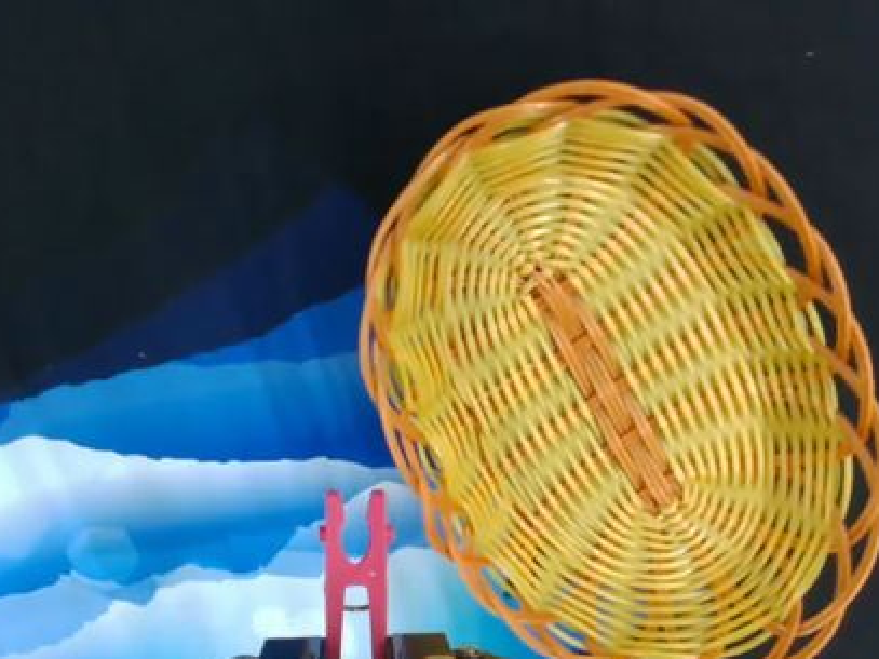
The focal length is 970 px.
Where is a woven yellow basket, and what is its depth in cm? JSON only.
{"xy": [616, 353], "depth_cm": 33.8}
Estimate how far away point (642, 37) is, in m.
0.309
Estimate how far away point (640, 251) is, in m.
0.322
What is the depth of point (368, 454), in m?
0.360
